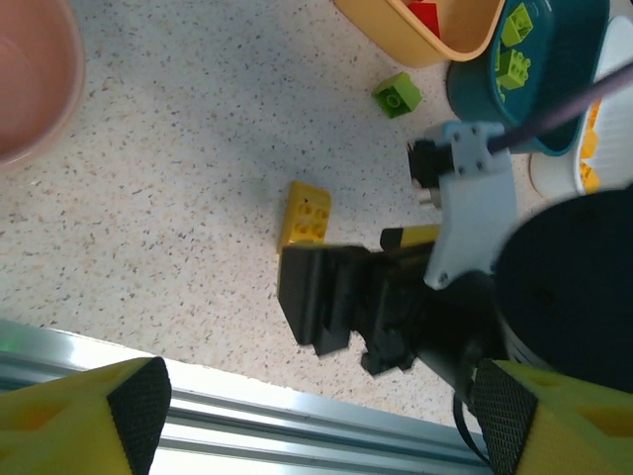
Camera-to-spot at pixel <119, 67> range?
about 10.1 in
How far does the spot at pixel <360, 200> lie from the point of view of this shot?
about 14.2 in
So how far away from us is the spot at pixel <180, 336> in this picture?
about 11.2 in
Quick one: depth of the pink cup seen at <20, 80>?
about 9.0 in
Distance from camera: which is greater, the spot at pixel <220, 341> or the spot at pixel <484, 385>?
the spot at pixel <220, 341>
